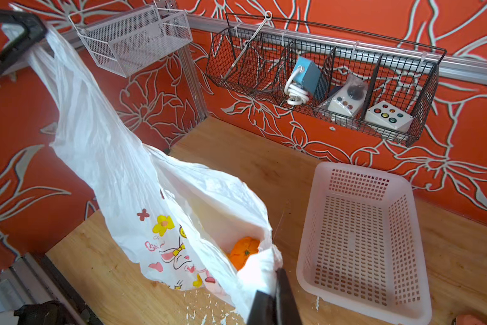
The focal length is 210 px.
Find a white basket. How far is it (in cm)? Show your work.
Location: (361, 264)
Opposite edges: (359, 312), (386, 172)
Apparent size = √((386 − 359)² + (312 − 172)²) = 143 px
Physical size ≈ 37.6 cm
Depth = focal length × physical size / apparent size = 210 × 37.6 / 143 = 55.2 cm
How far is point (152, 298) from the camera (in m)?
0.532
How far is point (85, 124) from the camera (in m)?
0.244
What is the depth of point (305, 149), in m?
0.860
